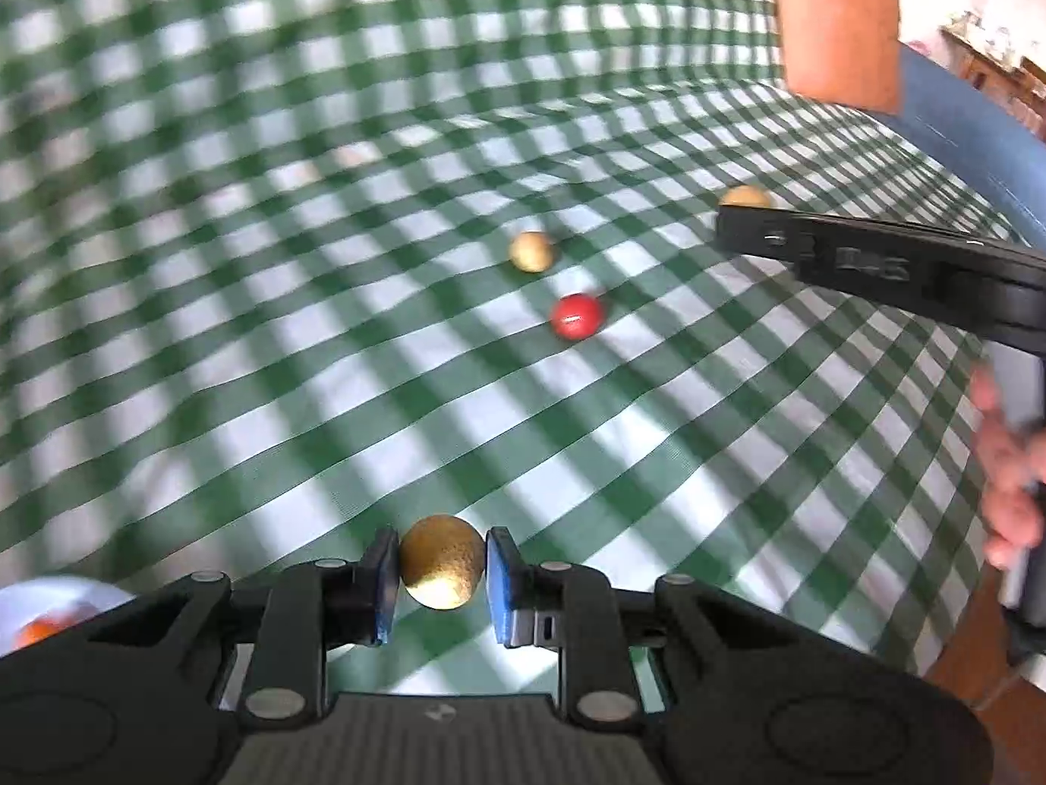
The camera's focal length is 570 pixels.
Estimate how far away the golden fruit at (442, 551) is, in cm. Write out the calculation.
True size ≈ 2.4 cm
Edges: (442, 514), (442, 610)
Size in pixels = 610 - 514 = 96 px
Distance = focal length × true size / size in pixels = 570 × 2.4 / 96 = 14.2 cm
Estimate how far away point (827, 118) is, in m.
0.62
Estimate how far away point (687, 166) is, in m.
0.49
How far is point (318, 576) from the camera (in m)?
0.10
